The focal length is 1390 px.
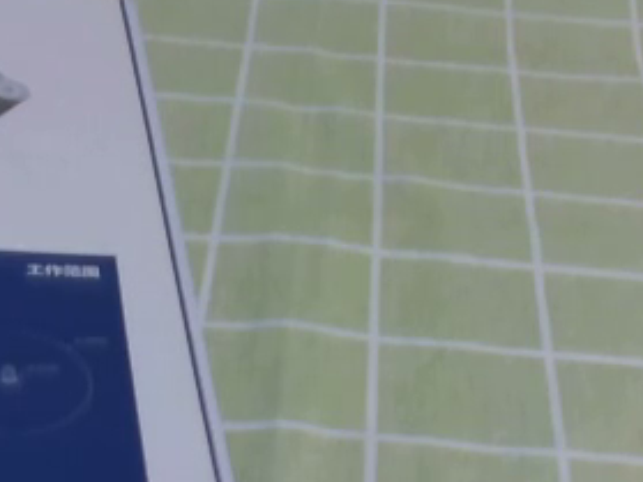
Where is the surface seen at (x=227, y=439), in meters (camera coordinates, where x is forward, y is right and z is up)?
(0.347, -0.024, -0.050)

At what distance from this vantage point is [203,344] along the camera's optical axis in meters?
0.375

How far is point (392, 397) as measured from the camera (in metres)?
0.368

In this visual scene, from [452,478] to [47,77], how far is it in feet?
0.673

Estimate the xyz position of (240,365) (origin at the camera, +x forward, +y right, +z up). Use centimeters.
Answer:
(37.3, -2.2, -3.3)

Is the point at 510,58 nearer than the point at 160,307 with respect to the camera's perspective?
No

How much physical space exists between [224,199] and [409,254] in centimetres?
6.1

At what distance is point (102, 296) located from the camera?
0.375 metres

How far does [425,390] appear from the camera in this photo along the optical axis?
1.220 ft

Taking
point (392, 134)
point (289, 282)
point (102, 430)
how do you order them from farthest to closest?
point (392, 134)
point (289, 282)
point (102, 430)

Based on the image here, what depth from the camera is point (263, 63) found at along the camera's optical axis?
0.512 metres

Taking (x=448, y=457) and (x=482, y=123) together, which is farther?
(x=482, y=123)

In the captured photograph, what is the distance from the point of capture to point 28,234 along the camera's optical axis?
394mm

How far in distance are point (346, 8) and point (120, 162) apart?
15.4cm

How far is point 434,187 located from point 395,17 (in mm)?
118

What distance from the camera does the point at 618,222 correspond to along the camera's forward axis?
0.448 meters

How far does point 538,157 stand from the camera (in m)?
0.476

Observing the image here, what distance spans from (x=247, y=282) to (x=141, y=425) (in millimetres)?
75

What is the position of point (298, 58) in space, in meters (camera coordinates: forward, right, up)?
(0.517, -0.008, 0.066)

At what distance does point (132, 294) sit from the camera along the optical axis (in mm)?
381

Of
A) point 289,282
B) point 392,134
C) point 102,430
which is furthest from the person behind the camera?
point 392,134

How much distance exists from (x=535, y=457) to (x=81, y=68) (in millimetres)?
213

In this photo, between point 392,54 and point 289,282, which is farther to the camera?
point 392,54
